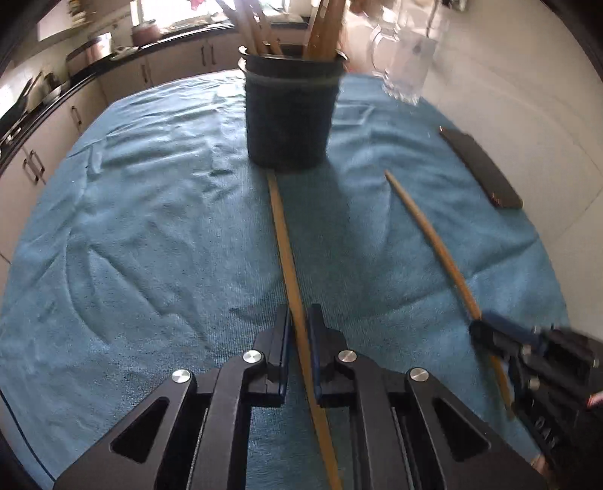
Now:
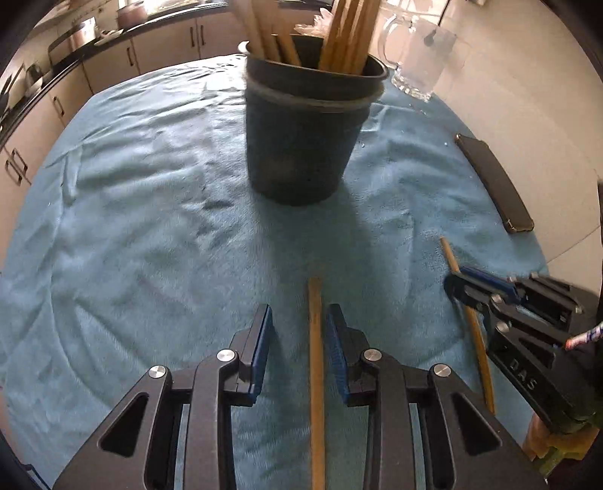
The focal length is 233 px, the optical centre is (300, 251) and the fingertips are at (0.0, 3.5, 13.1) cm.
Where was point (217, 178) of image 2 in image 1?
[223, 155]
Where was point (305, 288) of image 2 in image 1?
[291, 230]
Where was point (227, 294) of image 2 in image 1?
[223, 233]
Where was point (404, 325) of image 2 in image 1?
[382, 266]
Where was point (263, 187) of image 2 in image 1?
[259, 159]
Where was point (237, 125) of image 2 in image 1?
[241, 121]
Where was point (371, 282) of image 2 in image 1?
[349, 229]
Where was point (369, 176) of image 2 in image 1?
[351, 154]
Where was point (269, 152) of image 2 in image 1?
[262, 127]
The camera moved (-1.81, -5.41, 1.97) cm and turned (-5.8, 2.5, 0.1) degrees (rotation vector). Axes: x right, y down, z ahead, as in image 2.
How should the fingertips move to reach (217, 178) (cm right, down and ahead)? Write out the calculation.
In image 1: (223, 155)
Lens distortion: too large to triangulate
Depth by eye ≈ 16.9 cm
Right of the camera ≈ -6.5 cm
Down from the camera ≈ -5.8 cm
From the fingertips = (right, down, depth) - fingertips = (-6.5, -5.8, 16.9) - (0.0, 3.5, 13.1) = (-6.5, -9.3, 3.8) cm
Between the fingers? no
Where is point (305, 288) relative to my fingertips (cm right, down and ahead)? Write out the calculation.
In image 1: (291, 230)
Lens distortion: small
Without the rotation = (291, 230) rotated by (5.8, -2.5, -0.1) degrees = (281, 206)
Parallax in y = 206 - 288 = -82 px
Pixels from centre = 206 - 251 = -45 px
Depth = (focal length * move down - pixels from centre * move ahead) / parallax = (233 * (-5.41) - (-45) * 1.97) / (-82) = (-1260.53 - (-88.65)) / (-82) = -1171.88 / (-82) = 14.3 cm
Right of the camera = (x - centre x) * depth / focal length = (305 - 300) * 14.3 / 233 = 0.3 cm
Down from the camera = (y - centre y) * depth / focal length = (288 - 251) * 14.3 / 233 = 2.3 cm
From the fingertips = (right, down, depth) - fingertips = (0.3, 2.3, 14.3) - (0.0, 3.5, 13.1) = (0.3, -1.2, 1.2) cm
Between the fingers? no
